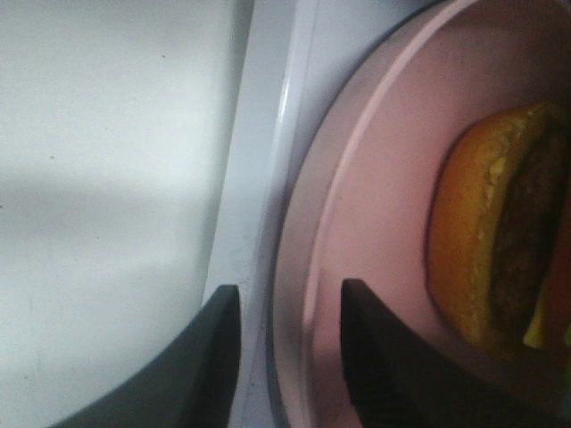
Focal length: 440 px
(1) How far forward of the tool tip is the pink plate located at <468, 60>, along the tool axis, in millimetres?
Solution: 77 mm
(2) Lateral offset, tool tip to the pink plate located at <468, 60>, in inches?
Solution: 2.8 in right
